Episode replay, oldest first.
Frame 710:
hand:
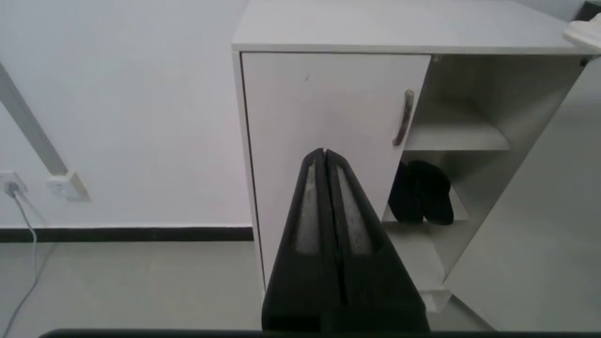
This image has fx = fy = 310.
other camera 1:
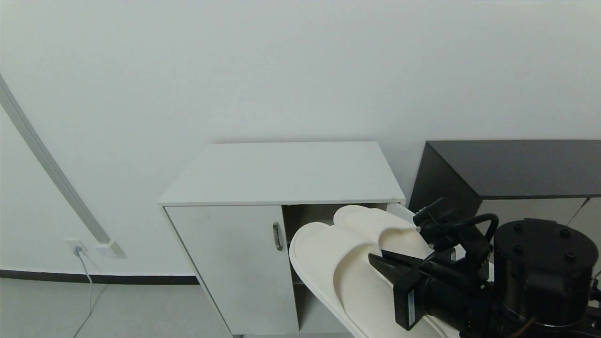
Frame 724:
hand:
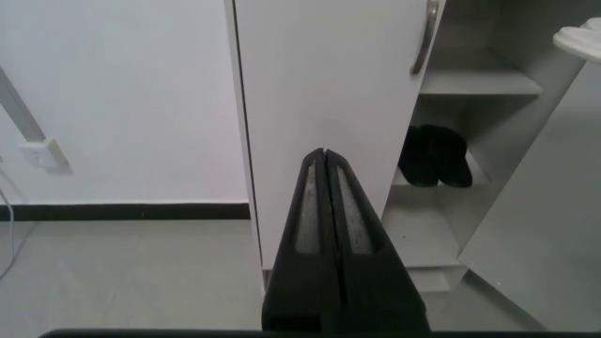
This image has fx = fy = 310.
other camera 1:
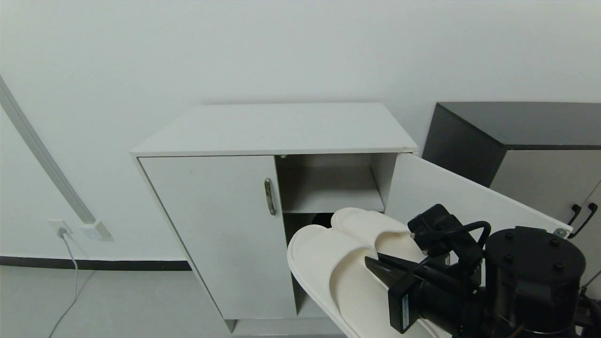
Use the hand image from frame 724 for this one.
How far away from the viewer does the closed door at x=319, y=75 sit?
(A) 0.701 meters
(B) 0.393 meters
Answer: B
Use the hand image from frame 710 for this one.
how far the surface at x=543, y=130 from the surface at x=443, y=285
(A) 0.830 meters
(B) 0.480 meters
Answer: B
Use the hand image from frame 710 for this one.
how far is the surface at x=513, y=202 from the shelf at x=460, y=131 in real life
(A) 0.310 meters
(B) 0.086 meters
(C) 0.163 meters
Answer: C
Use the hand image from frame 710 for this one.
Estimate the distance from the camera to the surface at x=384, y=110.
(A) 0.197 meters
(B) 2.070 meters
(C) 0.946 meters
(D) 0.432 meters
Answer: D
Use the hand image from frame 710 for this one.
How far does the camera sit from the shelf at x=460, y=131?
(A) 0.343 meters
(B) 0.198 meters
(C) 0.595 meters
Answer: C
